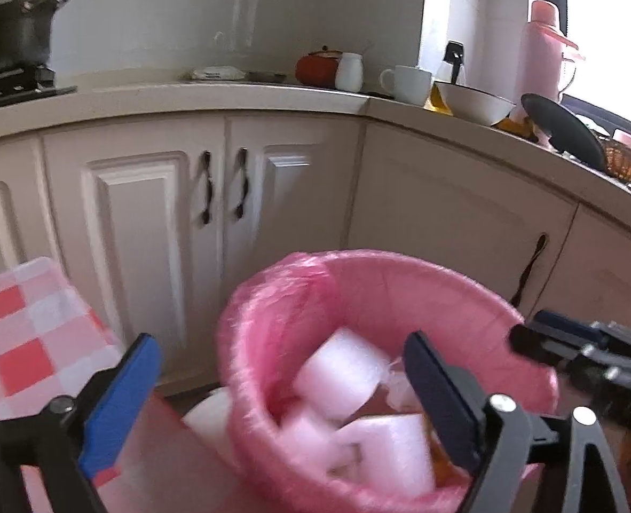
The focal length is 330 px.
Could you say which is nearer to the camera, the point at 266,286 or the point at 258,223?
the point at 266,286

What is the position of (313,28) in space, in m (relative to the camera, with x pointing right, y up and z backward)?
(0.012, 0.836, -0.999)

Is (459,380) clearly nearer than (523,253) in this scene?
Yes

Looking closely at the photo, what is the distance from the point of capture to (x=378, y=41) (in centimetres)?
79.0

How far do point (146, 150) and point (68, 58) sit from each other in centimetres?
63.0

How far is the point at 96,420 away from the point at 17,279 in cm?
36.7

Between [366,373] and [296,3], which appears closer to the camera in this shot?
[366,373]

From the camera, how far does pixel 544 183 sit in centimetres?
37.1

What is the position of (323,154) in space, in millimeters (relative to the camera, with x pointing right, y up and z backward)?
(17, 198, -620)

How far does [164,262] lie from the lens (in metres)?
0.537

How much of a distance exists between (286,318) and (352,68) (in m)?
0.735

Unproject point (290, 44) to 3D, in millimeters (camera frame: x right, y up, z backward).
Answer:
(-71, 758, -999)

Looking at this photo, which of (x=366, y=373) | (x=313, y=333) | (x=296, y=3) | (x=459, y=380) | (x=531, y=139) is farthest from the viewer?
(x=296, y=3)

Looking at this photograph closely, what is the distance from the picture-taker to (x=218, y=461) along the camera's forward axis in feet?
0.585

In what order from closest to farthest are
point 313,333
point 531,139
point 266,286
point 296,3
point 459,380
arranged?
point 459,380 → point 266,286 → point 313,333 → point 531,139 → point 296,3

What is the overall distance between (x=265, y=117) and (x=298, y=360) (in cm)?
39.4

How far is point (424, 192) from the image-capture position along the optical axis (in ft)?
1.838

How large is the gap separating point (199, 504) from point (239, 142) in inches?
19.69

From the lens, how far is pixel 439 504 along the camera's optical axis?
108mm

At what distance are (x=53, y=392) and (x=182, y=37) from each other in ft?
3.317

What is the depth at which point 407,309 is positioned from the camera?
0.314 m

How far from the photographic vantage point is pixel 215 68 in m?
0.822

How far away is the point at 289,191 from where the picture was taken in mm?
621
